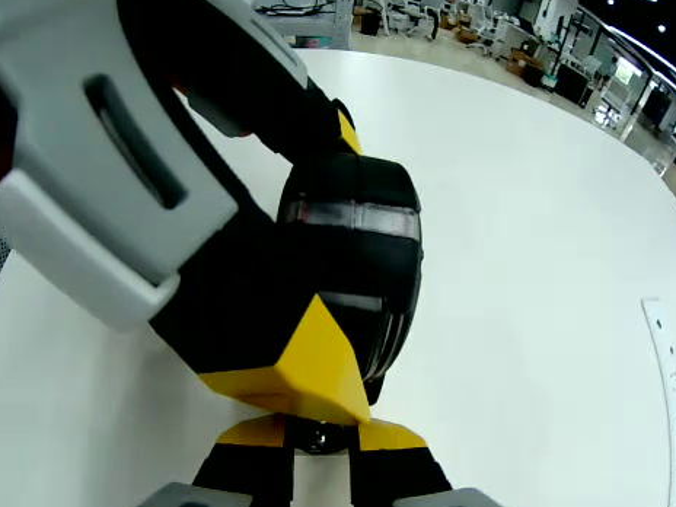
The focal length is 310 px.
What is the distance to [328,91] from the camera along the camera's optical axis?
31.4 cm

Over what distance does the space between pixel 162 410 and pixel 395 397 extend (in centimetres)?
11.0

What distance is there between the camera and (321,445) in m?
0.102

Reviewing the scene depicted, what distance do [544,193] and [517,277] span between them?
5.11 inches

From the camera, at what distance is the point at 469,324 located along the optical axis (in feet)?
0.515

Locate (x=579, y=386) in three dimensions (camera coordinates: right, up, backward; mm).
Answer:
(153, -80, -136)

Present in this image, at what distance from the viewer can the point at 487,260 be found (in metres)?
0.187

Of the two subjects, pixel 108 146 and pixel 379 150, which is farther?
pixel 379 150

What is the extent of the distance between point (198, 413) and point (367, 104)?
31.1 cm

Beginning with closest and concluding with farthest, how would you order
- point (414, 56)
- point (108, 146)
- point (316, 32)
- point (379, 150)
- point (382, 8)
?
1. point (108, 146)
2. point (379, 150)
3. point (316, 32)
4. point (414, 56)
5. point (382, 8)

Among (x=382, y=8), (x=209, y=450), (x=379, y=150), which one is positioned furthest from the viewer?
(x=382, y=8)

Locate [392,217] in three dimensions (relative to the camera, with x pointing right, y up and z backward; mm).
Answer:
(15, 10, -84)

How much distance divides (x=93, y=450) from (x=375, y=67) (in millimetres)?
500

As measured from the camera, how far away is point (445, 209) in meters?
0.211

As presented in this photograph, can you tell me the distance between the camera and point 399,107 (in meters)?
0.306

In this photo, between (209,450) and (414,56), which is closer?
(209,450)

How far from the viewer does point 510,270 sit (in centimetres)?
18.4

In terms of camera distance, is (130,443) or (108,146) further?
(130,443)

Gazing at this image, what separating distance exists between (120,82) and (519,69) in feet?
15.426

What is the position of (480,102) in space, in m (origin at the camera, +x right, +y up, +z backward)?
(0.198, 0.212, -0.362)

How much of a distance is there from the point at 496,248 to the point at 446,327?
0.078 m

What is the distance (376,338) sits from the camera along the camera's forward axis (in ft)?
0.273

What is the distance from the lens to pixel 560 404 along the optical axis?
0.426ft
